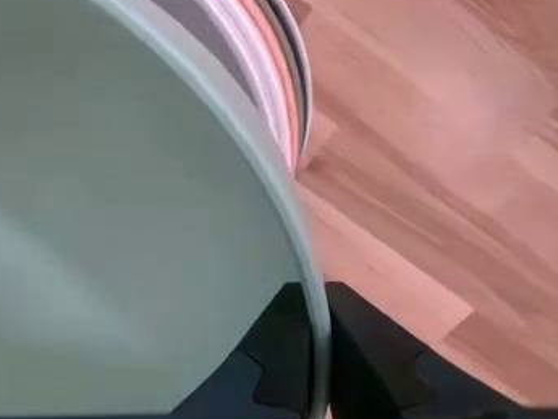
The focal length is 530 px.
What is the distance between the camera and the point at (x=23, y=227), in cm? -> 13.1 cm.
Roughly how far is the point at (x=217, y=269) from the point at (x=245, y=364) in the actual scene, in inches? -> 2.0 in.
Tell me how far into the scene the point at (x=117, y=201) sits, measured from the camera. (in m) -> 0.121 m.
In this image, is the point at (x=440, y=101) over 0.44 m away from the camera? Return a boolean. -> False
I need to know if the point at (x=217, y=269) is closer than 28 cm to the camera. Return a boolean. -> True
